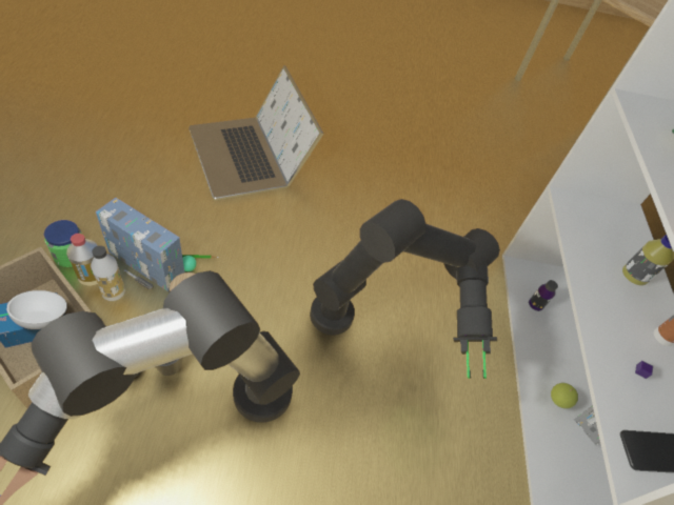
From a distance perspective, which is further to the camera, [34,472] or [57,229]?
[57,229]

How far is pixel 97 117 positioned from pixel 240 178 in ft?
1.80

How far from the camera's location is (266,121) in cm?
172.6

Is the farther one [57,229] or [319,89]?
[319,89]

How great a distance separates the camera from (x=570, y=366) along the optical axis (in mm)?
1340

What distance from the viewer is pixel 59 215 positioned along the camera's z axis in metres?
1.42

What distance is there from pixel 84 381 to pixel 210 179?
970 mm

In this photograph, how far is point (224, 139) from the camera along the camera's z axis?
1.69 m

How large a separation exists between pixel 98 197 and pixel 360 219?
2.553ft

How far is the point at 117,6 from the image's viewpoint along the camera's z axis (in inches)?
83.67

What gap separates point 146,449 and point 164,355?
1.477 feet

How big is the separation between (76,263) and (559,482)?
4.064ft

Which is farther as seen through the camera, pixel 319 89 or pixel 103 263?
pixel 319 89

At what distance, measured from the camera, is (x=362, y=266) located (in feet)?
3.47

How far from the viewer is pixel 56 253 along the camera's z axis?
1266 millimetres

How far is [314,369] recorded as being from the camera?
4.071 feet

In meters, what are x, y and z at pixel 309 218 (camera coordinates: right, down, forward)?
(-0.085, -0.105, 1.546)

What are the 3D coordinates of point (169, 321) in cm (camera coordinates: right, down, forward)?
(-24.6, 10.1, 74.1)

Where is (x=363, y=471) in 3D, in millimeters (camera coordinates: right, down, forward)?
(59, 481, 1109)

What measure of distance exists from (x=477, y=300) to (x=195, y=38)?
1.64 metres

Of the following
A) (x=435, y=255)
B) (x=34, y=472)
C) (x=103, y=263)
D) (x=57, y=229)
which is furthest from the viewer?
(x=57, y=229)

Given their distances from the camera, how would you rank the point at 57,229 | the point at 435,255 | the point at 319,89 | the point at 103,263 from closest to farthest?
the point at 435,255, the point at 103,263, the point at 57,229, the point at 319,89

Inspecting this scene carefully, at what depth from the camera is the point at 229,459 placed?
1085 mm
